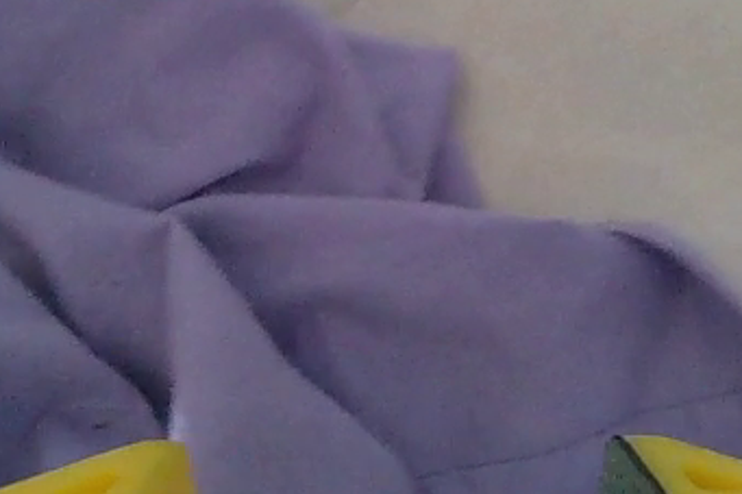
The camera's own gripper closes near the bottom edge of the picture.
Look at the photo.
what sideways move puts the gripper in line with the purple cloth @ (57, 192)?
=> 7.6 centimetres to the left
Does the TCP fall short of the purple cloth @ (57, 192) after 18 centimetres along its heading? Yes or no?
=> no
